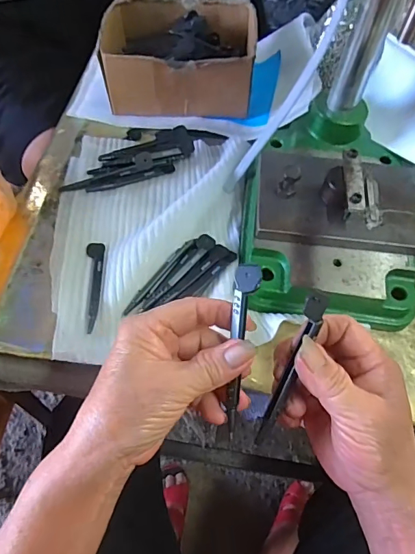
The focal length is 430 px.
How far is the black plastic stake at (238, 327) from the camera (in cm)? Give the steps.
Edge pixels: (253, 265), (229, 436)
True span ≈ 10.3 cm
Span in the image = √((253 − 229)² + (436 − 265)²) = 173 px
Distance from the camera = focal length × true span / span in the image = 430 × 10.3 / 173 = 25.6 cm
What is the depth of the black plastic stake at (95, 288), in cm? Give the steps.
Edge pixels: (92, 242), (92, 332)
True span ≈ 8.1 cm
Span in the image = 332 − 242 = 90 px
Distance from the camera = focal length × true span / span in the image = 430 × 8.1 / 90 = 38.7 cm
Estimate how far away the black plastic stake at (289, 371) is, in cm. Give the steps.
Edge pixels: (317, 292), (260, 443)
True span ≈ 9.5 cm
Span in the image = √((317 − 260)² + (443 − 292)²) = 161 px
Distance from the camera = focal length × true span / span in the image = 430 × 9.5 / 161 = 25.4 cm
